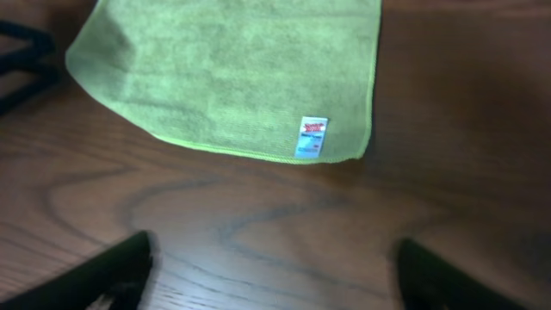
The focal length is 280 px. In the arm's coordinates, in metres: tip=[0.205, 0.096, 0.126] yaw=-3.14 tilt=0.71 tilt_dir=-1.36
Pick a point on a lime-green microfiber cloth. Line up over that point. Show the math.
Lime-green microfiber cloth: at (213, 70)
Spot straight below the gripper: (302, 240)
Offset right in the image ≈ -0.082 m
Offset up in the image ≈ 0.155 m
Image right, in the arm's axes = (cos(yaw), sin(yaw)) = (cos(-3.14), sin(-3.14)) = (-1.000, -0.002)
Image up, in the arm's axes = (-sin(yaw), cos(yaw)) = (0.002, -1.000)
Move = offset right × image right + offset up × image up = -0.082 × (-1.000, -0.002) + 0.155 × (0.002, -1.000) = (0.082, -0.155) m
Target = tip + move = (0.205, 0.096) + (0.082, -0.155) = (0.287, -0.059) m
Distance to move = √(0.082² + (-0.155)²) = 0.175 m
Lined up to begin with (within 0.02 m)? 0.175 ≥ 0.02, so no
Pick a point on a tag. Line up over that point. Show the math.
Tag: at (314, 124)
Spot straight below the gripper: (302, 240)
Offset right in the image ≈ 0.012 m
Offset up in the image ≈ 0.095 m
Image right, in the arm's axes = (cos(yaw), sin(yaw)) = (cos(-3.14), sin(-3.14)) = (-1.000, -0.002)
Image up, in the arm's axes = (-sin(yaw), cos(yaw)) = (0.002, -1.000)
Move = offset right × image right + offset up × image up = 0.012 × (-1.000, -0.002) + 0.095 × (0.002, -1.000) = (-0.012, -0.095) m
Target = tip + move = (0.205, 0.096) + (-0.012, -0.095) = (0.193, 0.001) m
Distance to move = √((-0.012)² + (-0.095)²) = 0.096 m
Lined up to begin with (within 0.02 m)? 0.096 ≥ 0.02, so no
